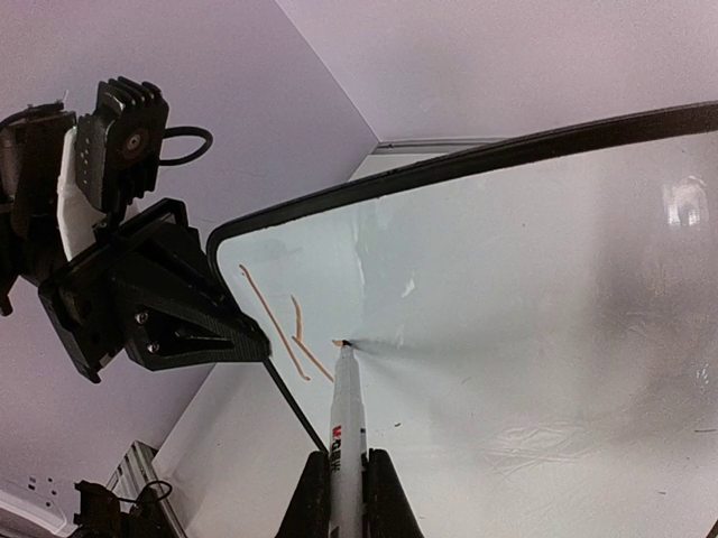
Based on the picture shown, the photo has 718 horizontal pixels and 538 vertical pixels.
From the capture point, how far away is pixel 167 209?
0.691ft

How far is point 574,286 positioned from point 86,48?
64.9 cm

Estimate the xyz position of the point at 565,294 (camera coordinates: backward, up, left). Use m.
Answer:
(-0.095, -0.007, -0.059)

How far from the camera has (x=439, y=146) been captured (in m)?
0.66

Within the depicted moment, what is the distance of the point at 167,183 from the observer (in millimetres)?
546

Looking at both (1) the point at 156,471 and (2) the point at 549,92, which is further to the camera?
(1) the point at 156,471

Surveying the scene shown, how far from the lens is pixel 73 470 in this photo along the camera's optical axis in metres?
0.48

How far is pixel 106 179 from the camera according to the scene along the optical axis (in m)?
0.13

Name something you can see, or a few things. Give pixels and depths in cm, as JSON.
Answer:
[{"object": "board", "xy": [527, 336], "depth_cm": 10.8}, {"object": "white marker", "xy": [347, 415], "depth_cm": 10.2}]

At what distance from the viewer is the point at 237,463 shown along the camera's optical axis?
45.3 centimetres

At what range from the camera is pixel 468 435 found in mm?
147

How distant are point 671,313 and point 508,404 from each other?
0.07 m

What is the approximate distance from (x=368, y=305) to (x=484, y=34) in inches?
19.21

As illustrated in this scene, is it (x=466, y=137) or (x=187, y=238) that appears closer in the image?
(x=187, y=238)

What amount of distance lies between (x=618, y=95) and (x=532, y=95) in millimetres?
129

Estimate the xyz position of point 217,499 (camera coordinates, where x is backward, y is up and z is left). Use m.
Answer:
(-0.431, -0.305, 0.178)

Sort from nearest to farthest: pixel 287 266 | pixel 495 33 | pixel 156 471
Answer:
pixel 287 266 < pixel 495 33 < pixel 156 471

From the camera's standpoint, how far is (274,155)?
2.154 ft
